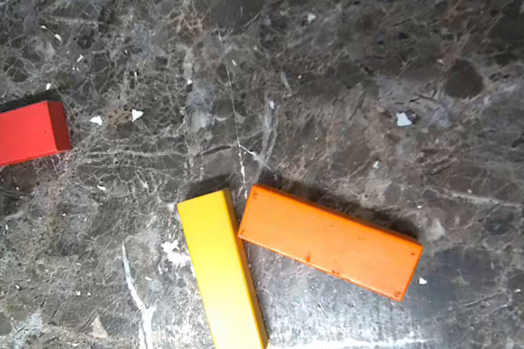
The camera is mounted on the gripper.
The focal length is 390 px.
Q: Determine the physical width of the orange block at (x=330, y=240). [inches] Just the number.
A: 1.1
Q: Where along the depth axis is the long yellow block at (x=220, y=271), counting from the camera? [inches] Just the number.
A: 8.7
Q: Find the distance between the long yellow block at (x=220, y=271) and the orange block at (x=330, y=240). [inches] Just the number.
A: 2.4
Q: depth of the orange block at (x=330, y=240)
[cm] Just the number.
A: 20.0
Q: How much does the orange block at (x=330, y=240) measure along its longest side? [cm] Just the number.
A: 8.8
